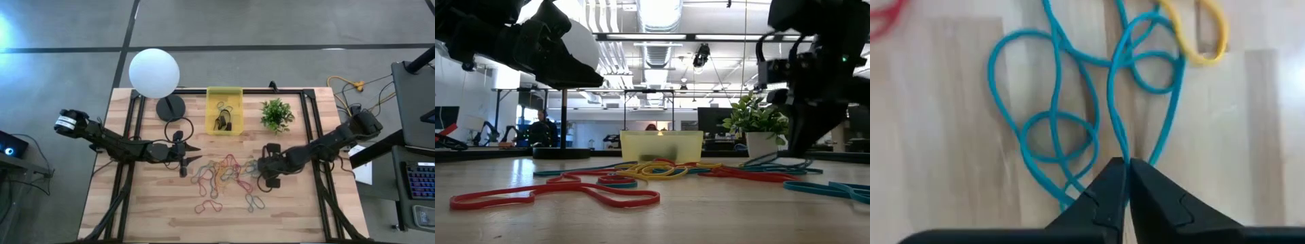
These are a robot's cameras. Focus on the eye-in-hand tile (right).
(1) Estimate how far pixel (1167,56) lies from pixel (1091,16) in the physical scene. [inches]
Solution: 1.6 inches
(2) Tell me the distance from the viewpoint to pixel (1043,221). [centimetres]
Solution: 12.8 centimetres
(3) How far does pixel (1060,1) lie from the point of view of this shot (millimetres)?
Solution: 126 millimetres
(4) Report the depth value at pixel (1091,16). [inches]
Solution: 5.0 inches
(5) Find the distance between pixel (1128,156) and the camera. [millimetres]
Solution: 130 millimetres
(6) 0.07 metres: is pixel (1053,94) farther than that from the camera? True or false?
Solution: true
